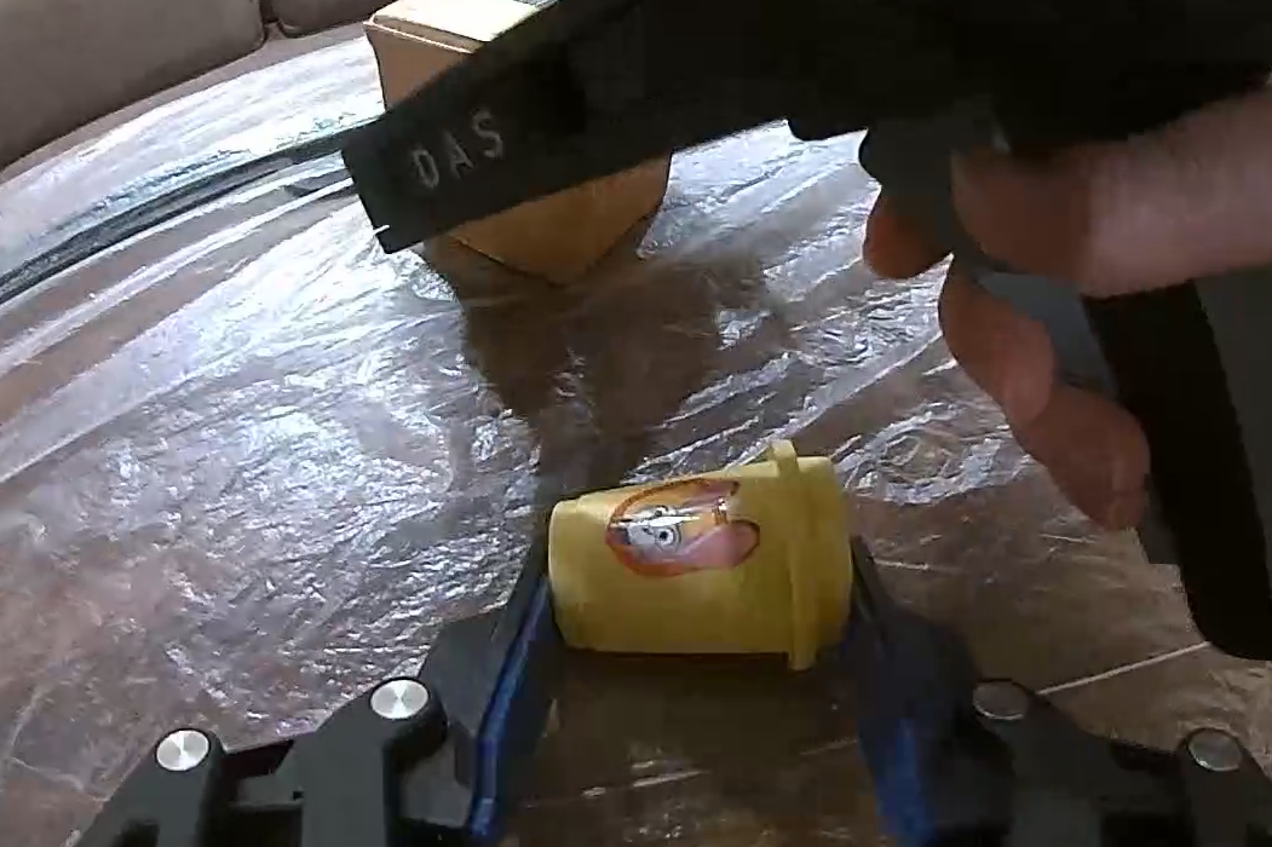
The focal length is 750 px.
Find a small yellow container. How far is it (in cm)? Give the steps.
Pixel: (732, 559)
Edges: (548, 554), (850, 554)
Apparent size = 850 - 548 = 302 px
Real size ≈ 4.2 cm
Distance = focal length * real size / apparent size = 750 * 4.2 / 302 = 10.4 cm
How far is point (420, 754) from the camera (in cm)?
7.0
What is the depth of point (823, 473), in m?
0.10
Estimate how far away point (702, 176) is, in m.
0.18
